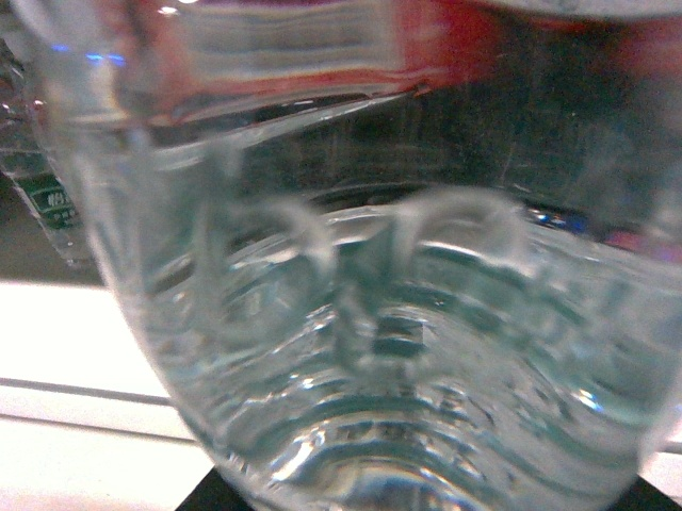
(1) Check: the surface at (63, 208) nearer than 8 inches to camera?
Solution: No.
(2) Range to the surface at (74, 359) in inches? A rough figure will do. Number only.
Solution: 14
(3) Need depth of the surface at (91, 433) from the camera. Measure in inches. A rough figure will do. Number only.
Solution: 14
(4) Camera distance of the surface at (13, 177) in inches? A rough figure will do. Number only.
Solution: 14
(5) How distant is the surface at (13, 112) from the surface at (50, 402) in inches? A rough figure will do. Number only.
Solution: 9
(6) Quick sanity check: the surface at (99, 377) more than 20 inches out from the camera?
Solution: No.
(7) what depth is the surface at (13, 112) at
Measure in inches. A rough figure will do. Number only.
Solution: 13
